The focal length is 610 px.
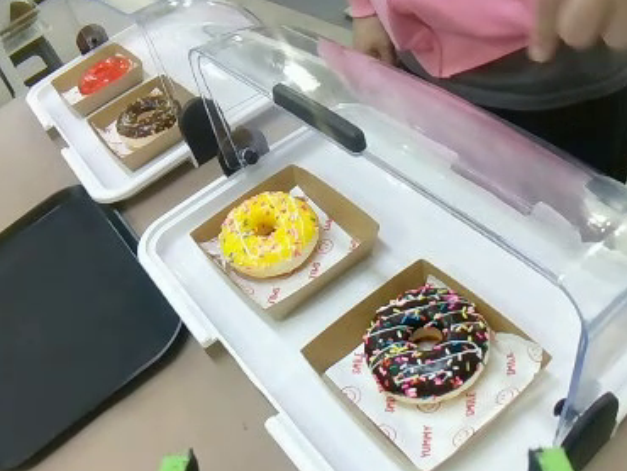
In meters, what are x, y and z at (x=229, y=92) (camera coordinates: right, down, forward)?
(-0.093, -0.159, 0.661)

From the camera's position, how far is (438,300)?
1.469 feet

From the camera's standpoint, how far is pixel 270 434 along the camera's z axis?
1.406ft

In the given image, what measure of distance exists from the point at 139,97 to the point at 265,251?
0.414 m

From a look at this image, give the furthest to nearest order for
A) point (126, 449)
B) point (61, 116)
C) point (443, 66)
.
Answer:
point (61, 116) > point (443, 66) > point (126, 449)

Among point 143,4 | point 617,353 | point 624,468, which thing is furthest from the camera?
point 143,4

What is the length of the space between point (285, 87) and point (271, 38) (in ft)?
0.319

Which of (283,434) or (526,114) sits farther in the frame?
(526,114)

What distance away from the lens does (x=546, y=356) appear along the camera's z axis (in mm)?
405

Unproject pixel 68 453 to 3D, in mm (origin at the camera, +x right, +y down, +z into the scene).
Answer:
(-219, 189, 487)

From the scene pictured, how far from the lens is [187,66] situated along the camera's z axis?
2.045 feet

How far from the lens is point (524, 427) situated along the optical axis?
40.0 centimetres

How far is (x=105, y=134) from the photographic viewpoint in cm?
79.9

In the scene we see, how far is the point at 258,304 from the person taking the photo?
1.752 ft

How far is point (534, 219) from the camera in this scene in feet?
1.019

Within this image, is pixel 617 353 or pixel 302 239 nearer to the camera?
pixel 617 353

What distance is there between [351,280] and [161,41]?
327 mm

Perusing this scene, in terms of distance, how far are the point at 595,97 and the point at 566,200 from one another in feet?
1.409

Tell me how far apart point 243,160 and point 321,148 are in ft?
0.311

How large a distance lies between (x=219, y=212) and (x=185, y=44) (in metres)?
0.176

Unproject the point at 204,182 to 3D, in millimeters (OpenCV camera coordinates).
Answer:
(-126, -62, 695)

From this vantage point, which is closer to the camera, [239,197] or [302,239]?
[302,239]

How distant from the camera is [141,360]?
538 mm
